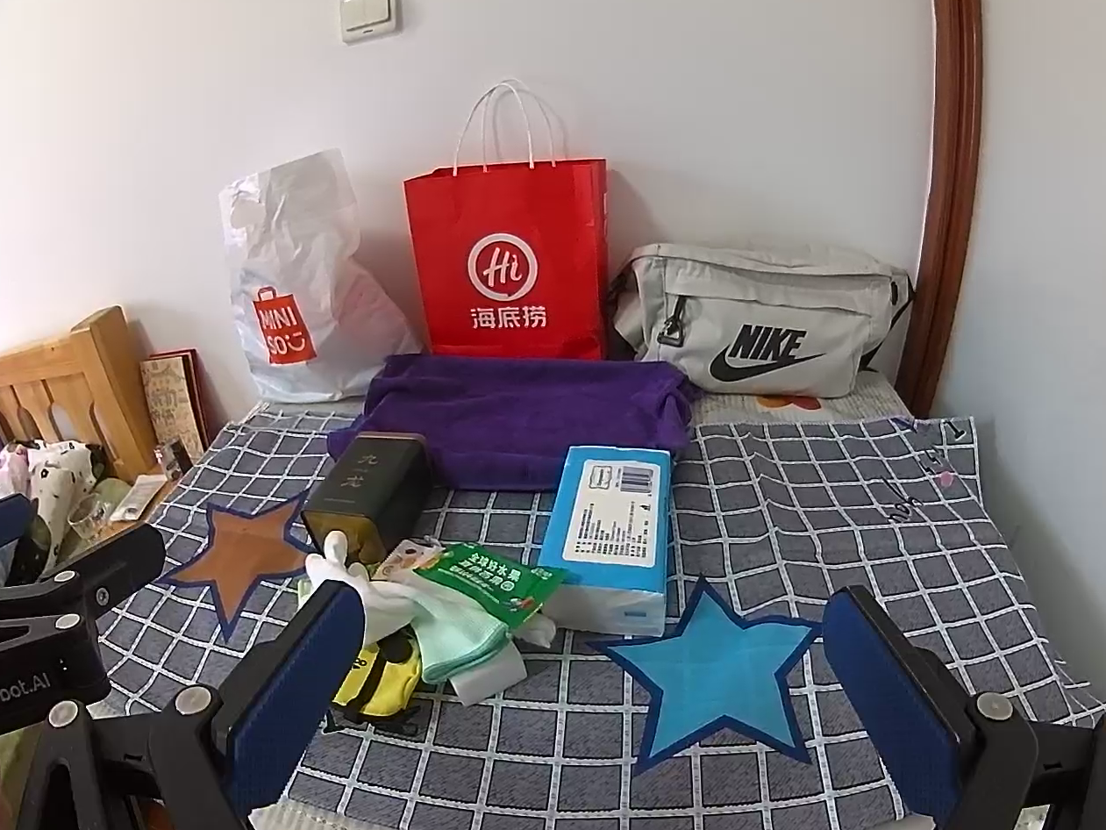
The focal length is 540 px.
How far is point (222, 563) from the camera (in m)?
0.42
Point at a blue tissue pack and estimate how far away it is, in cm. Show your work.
Location: (610, 521)
Edge pixels: (544, 536), (668, 543)
Apparent size = sqrt((668 - 544)^2 + (543 - 536)^2) = 124 px
Physical size ≈ 9.0 cm
Depth = focal length * physical size / apparent size = 540 * 9.0 / 124 = 39.2 cm
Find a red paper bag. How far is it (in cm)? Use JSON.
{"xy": [507, 239], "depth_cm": 60.3}
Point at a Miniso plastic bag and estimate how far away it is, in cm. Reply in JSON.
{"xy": [317, 326], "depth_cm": 58.3}
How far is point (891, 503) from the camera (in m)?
0.48
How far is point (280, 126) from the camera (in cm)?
61.7
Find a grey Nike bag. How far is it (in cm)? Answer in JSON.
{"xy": [795, 323], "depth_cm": 61.4}
